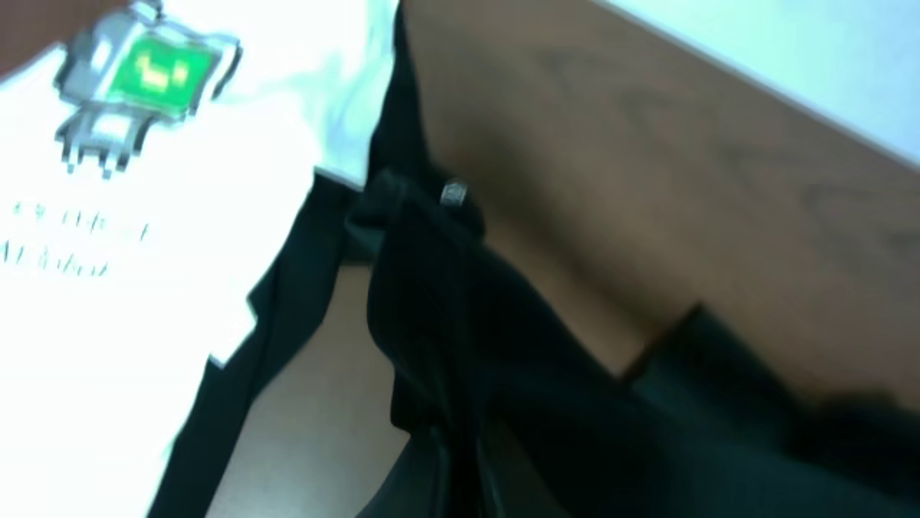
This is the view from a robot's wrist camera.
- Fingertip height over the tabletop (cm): 24
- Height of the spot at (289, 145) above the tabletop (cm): 4
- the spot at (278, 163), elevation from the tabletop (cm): 4
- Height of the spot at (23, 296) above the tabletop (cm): 0
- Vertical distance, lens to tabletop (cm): 33
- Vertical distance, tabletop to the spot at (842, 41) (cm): 8
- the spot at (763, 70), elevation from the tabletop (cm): 2
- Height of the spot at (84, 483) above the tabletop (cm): 0
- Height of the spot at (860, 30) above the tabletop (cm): 9
